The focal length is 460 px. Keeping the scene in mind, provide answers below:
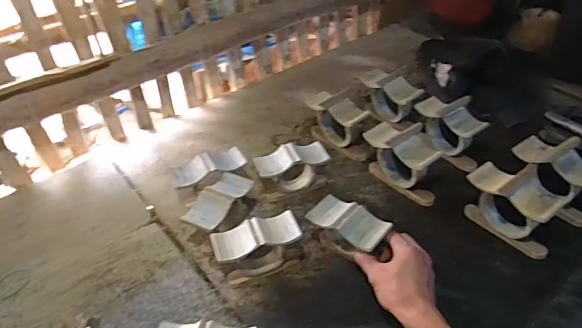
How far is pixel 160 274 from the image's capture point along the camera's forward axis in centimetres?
66.2

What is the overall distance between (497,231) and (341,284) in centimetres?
24.8

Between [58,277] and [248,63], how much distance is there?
0.594 m

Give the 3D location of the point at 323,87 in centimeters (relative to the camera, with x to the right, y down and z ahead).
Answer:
(7.7, -17.0, 102.8)

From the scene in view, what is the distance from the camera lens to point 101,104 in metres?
0.892

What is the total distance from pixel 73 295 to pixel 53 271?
0.071 metres

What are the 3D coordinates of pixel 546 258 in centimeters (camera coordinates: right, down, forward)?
(35.3, 13.0, 59.2)

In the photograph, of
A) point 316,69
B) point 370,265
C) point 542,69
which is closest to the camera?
point 370,265

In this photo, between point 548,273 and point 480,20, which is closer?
point 548,273

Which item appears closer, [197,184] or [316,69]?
[197,184]

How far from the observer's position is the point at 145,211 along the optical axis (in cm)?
77.7

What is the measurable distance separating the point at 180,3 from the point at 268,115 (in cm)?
26.7

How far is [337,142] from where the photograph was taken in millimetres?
851

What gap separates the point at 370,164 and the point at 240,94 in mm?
379

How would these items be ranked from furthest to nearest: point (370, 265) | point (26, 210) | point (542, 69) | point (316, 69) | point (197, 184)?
point (316, 69)
point (542, 69)
point (26, 210)
point (197, 184)
point (370, 265)

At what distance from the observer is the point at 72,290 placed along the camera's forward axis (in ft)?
2.179

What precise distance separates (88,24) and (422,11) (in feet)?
2.714

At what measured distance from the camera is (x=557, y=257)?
606mm

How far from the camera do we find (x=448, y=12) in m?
1.177

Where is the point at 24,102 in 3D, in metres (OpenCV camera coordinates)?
(-0.414, -0.095, 0.774)

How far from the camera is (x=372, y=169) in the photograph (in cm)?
78.9

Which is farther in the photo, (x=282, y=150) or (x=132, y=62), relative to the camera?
(x=132, y=62)

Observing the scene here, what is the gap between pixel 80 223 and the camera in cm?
77.9
